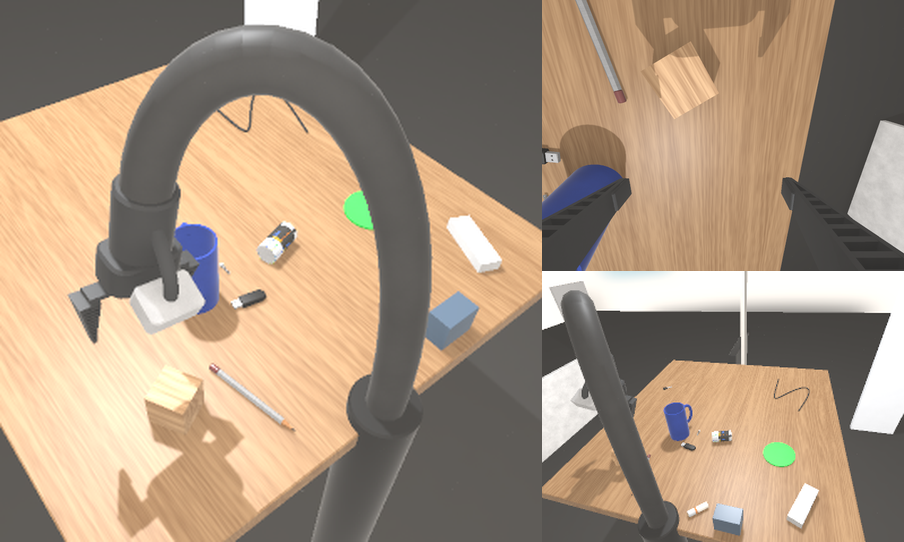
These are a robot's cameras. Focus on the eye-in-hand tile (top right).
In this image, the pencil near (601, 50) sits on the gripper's left.
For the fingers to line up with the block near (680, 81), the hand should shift 2.8 centimetres left.
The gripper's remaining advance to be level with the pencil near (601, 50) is 10.1 centimetres.
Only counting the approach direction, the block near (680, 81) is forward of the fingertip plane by 7.6 centimetres.
